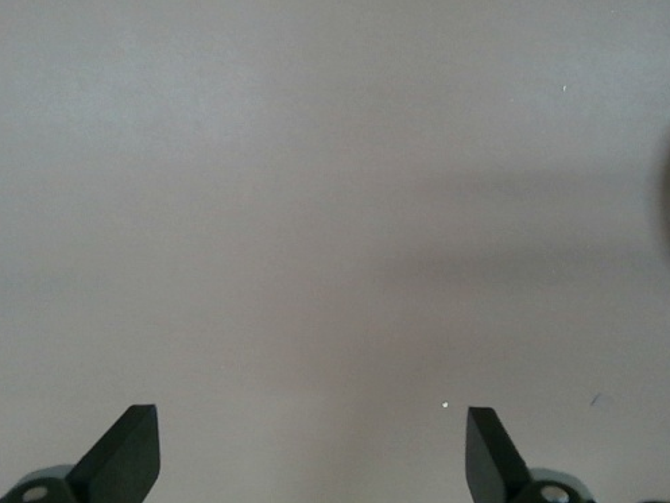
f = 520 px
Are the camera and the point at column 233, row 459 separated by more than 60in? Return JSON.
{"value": false}
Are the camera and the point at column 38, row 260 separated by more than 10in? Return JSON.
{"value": true}
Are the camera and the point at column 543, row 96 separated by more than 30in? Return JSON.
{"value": false}
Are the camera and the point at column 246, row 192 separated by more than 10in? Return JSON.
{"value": true}
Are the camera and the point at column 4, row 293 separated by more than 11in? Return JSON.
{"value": true}
